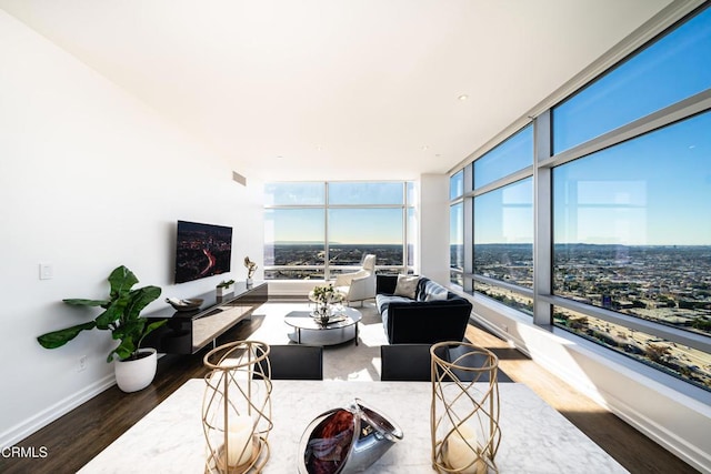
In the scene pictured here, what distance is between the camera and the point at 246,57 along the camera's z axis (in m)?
2.26

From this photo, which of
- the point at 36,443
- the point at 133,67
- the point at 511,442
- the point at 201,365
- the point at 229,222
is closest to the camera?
the point at 511,442

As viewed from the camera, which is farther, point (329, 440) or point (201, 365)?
point (201, 365)

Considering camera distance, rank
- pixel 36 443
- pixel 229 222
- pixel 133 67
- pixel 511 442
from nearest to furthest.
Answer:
pixel 511 442, pixel 36 443, pixel 133 67, pixel 229 222

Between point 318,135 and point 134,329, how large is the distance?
9.85 ft

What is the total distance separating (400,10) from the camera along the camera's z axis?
5.97 feet

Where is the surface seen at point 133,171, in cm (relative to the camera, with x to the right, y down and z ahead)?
(-229, -68, 284)

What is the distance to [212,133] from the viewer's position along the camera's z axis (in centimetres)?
377

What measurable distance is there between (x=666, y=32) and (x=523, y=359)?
10.2 ft

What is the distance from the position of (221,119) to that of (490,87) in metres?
3.03

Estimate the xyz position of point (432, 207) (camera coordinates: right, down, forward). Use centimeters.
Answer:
(170, -66, 605)

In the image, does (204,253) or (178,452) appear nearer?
(178,452)

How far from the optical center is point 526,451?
2.39 ft

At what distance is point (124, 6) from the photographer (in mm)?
1786

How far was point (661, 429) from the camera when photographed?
6.09ft

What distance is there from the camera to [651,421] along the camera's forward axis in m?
1.92

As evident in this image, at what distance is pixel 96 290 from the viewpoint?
246cm

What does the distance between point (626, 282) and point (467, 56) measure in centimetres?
234

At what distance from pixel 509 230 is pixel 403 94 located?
2473 mm

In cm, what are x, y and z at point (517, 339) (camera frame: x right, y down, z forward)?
(200, 127, 341)

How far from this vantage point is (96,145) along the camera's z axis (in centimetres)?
245

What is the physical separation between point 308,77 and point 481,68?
154 cm

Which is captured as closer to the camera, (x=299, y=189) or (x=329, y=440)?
(x=329, y=440)
